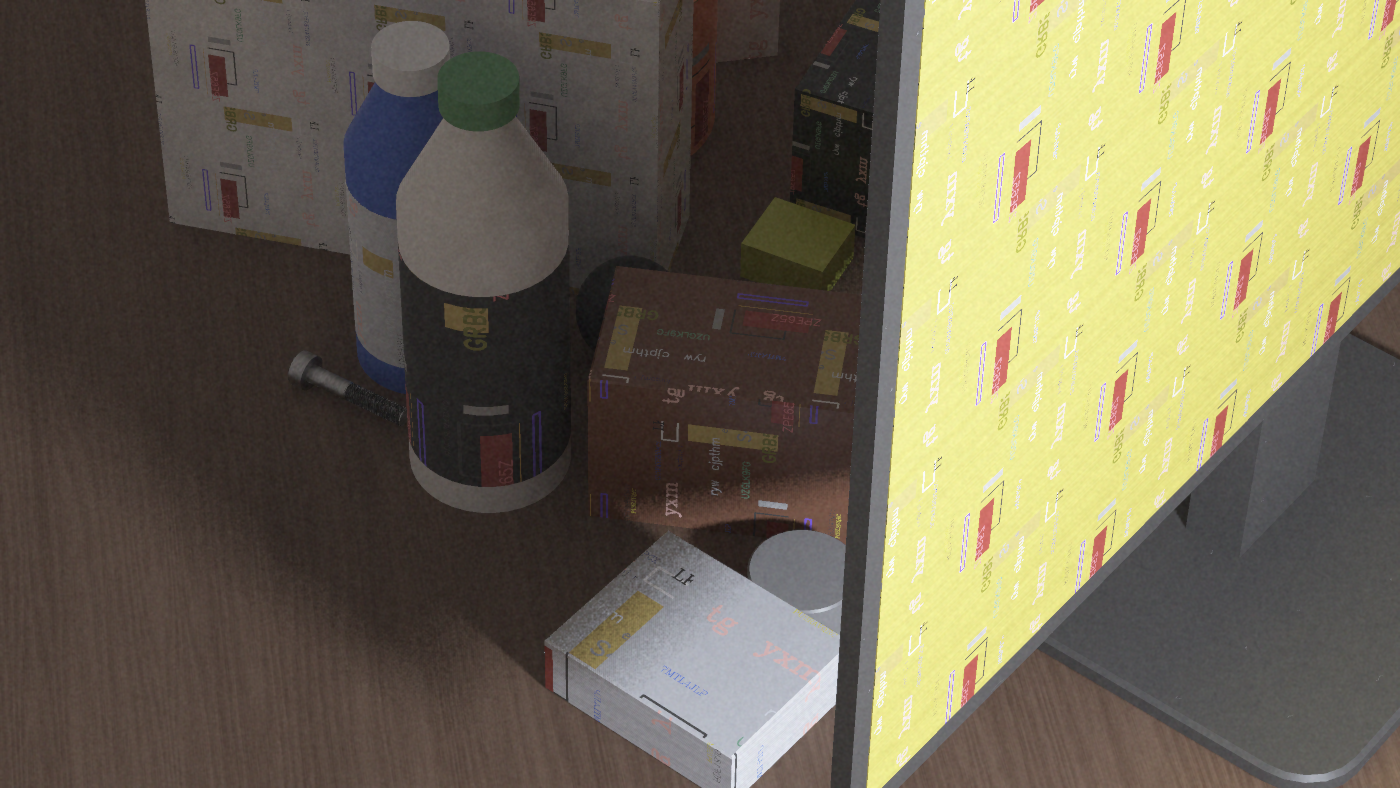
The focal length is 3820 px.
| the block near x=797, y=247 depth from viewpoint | 1.60 m. |
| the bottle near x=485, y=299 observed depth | 1.43 m. |
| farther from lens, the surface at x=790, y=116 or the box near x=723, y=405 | The surface at x=790, y=116. |
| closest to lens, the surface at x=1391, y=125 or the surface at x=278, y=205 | The surface at x=1391, y=125. |
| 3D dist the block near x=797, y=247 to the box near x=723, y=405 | 0.16 m. |
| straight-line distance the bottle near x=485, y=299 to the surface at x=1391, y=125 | 0.34 m. |
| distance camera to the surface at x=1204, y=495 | 1.48 m. |
